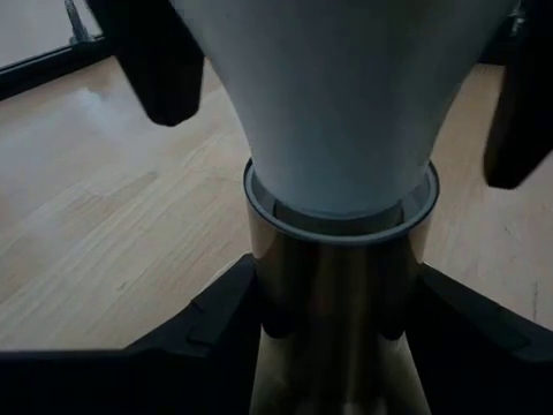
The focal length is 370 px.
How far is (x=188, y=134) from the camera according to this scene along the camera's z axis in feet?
0.840

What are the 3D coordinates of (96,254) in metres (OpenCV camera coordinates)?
(-0.080, 0.021, 0.171)

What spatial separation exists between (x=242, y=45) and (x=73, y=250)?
0.522ft

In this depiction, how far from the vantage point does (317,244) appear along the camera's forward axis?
0.067 metres

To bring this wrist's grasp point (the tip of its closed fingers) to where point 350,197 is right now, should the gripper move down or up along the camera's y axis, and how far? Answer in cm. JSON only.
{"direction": "up", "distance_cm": 2.1}

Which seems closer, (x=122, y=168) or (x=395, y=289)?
(x=395, y=289)

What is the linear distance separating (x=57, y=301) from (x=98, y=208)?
60 millimetres

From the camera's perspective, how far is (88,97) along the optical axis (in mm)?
325

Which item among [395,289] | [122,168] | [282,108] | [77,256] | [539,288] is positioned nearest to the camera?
[282,108]

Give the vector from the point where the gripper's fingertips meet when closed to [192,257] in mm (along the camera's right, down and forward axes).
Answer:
(-52, 2, 55)

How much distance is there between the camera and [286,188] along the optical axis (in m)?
0.067

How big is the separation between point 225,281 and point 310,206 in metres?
0.033

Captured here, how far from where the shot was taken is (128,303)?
0.484 ft

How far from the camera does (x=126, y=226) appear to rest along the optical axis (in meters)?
0.184

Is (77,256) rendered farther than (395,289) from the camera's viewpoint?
Yes

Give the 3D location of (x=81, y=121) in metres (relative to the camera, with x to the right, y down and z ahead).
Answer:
(-0.146, -0.064, 0.287)

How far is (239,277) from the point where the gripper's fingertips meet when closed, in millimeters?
32

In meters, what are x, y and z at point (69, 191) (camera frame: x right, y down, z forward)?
(-0.114, -0.009, 0.212)

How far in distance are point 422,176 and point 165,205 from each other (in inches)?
6.03

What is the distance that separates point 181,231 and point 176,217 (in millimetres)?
11

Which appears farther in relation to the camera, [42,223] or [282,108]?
[42,223]

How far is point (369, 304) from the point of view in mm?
77

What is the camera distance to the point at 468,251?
15.4cm

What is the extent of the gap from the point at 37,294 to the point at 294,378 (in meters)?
0.116

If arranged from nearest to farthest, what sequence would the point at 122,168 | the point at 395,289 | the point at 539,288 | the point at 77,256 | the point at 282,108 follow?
the point at 282,108 → the point at 395,289 → the point at 539,288 → the point at 77,256 → the point at 122,168

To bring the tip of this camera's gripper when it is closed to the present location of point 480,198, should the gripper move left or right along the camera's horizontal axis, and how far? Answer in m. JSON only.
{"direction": "right", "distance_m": 0.086}

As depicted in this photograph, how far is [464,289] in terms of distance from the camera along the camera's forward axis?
8.1cm
